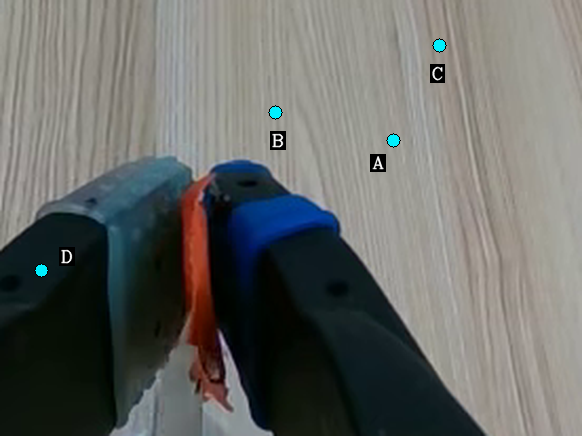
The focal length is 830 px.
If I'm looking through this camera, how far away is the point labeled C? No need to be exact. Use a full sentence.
Judging by eye, the point labeled C is 496 mm from the camera.

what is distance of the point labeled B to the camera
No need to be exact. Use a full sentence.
Judging by eye, the point labeled B is 458 mm from the camera.

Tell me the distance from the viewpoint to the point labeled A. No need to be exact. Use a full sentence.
The distance between the lens and the point labeled A is 465 mm.

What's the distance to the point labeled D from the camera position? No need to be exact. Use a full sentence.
The camera depth at the point labeled D is 92 mm.

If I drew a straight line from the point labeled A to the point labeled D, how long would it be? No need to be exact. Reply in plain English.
Straight-line distance, the point labeled A to the point labeled D: 386 mm.

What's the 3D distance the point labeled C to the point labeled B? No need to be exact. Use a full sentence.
A string stretched from the point labeled C to the point labeled B would measure 115 mm.

